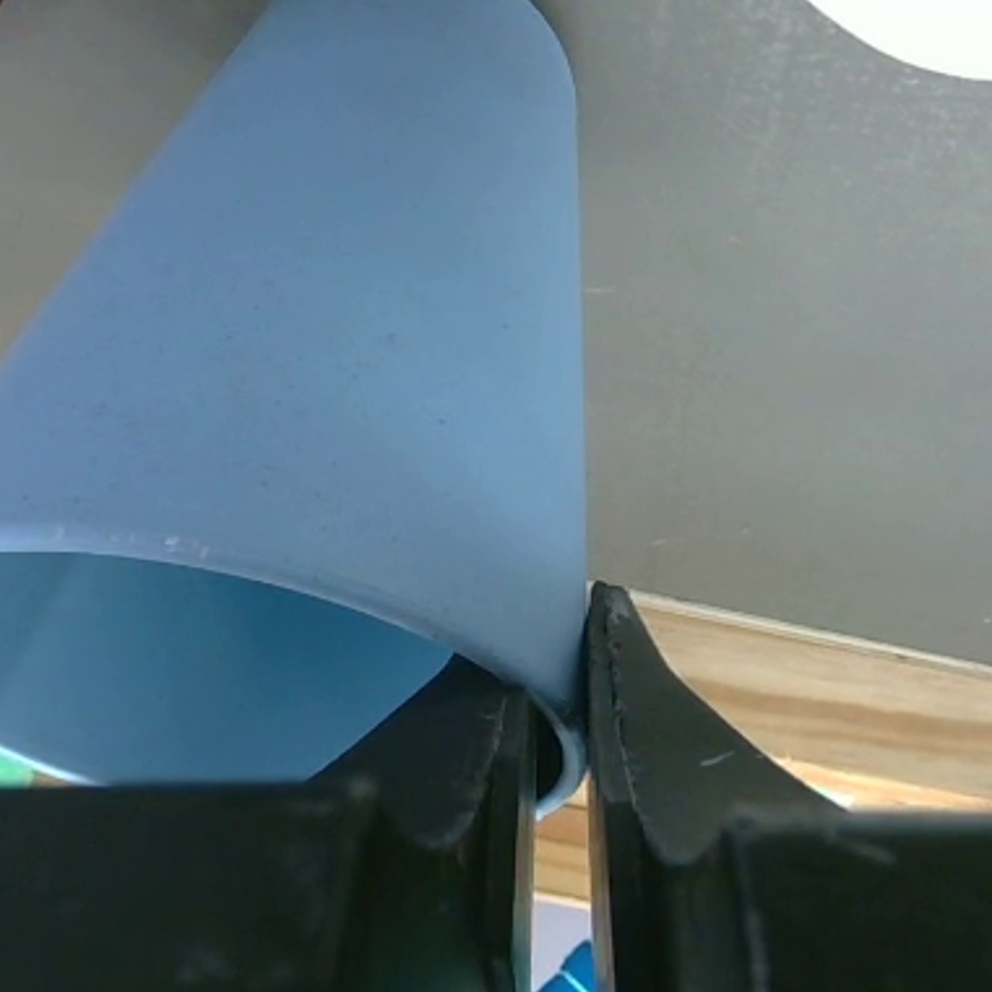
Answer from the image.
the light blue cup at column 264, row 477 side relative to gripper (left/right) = left
